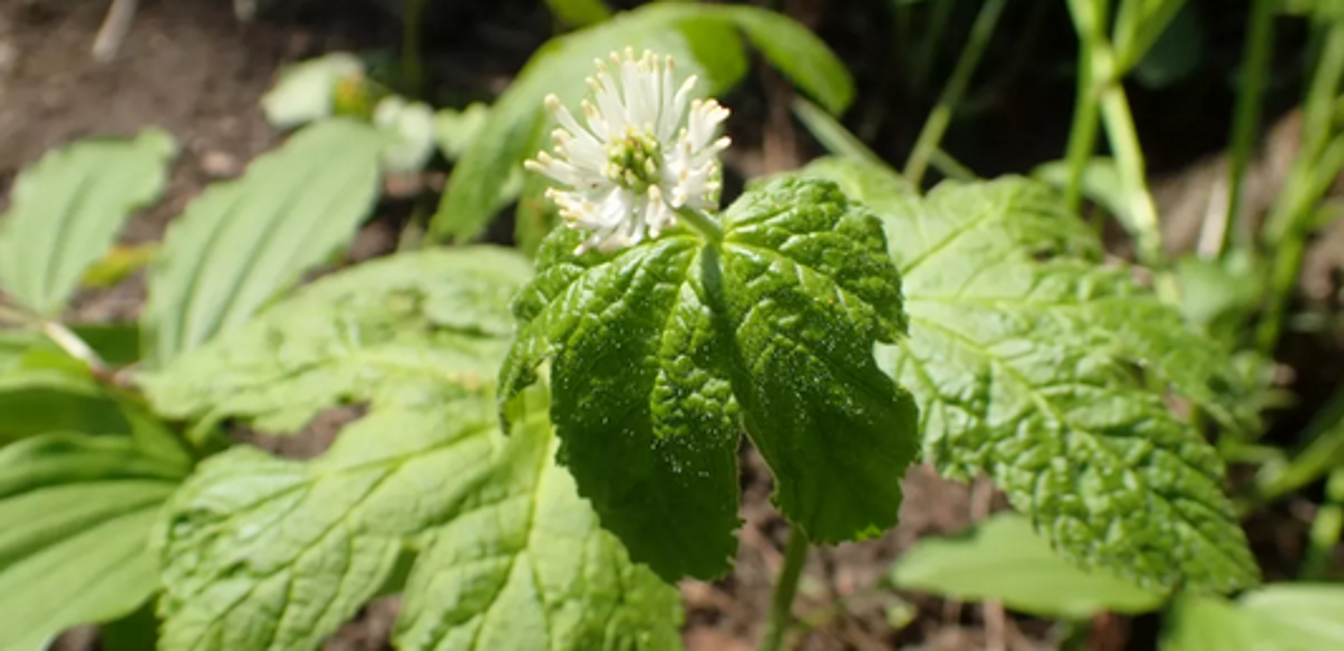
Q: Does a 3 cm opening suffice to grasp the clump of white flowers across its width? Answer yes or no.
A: yes
